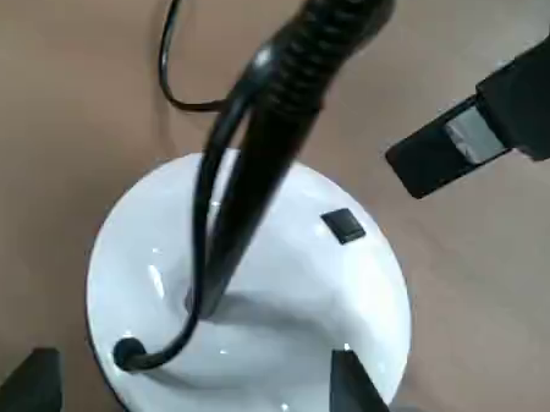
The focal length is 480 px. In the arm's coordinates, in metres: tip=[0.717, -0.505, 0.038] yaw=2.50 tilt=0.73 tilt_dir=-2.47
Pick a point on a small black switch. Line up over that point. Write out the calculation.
Small black switch: pixel (344, 224)
Going straight down, the gripper lands at: (187, 373)
Gap right in the image ≈ 0.070 m
Gap up in the image ≈ 0.071 m
Image right, in the arm's axes = (cos(yaw), sin(yaw)) = (cos(2.50), sin(2.50)) = (-0.801, 0.598)
Image up, in the arm's axes = (-sin(yaw), cos(yaw)) = (-0.598, -0.801)
Move = gap right * image right + gap up * image up = 0.070 * (-0.801, 0.598) + 0.071 * (-0.598, -0.801) = (-0.099, -0.015) m
Target = tip + move = (0.717, -0.505) + (-0.099, -0.015) = (0.618, -0.520) m
Distance to move = sqrt((-0.099)^2 + (-0.015)^2) = 0.100 m
Already lined up (within 0.02 m)? 0.100 >= 0.02, so no
